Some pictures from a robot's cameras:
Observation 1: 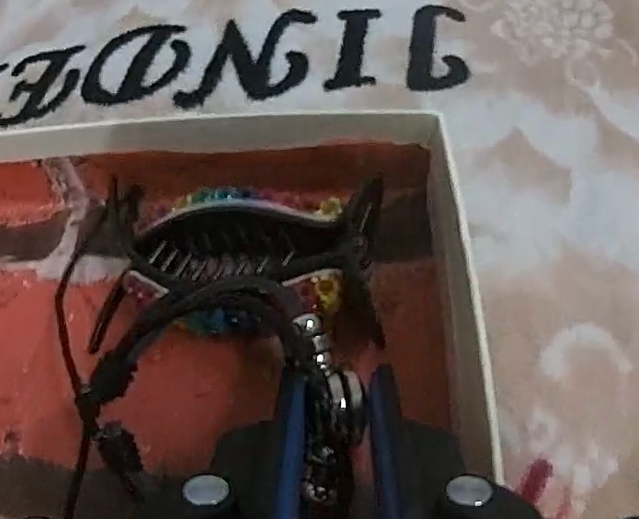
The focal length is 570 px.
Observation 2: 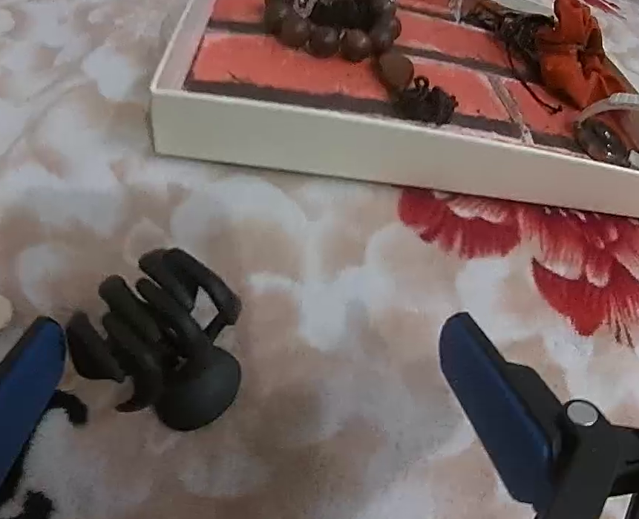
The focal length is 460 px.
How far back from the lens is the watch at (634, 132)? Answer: 28.3 cm
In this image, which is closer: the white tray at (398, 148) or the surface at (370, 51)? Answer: the white tray at (398, 148)
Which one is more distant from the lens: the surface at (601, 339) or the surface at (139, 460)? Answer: the surface at (601, 339)
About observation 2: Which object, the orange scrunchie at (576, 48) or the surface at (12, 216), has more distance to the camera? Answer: the orange scrunchie at (576, 48)
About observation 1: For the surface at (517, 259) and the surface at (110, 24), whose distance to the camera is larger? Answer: the surface at (110, 24)
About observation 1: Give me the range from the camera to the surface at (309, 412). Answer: 11.1 cm
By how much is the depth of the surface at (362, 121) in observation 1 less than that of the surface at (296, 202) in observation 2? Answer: 3.7 cm
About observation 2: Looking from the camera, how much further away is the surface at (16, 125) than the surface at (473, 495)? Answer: 4.8 cm
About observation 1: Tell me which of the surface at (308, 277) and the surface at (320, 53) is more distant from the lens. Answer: the surface at (320, 53)
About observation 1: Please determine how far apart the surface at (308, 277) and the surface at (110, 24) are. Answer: 18.1 cm
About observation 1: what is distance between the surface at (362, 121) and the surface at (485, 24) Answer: 10.4 cm
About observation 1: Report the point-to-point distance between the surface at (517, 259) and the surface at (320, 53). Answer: 11.2 cm
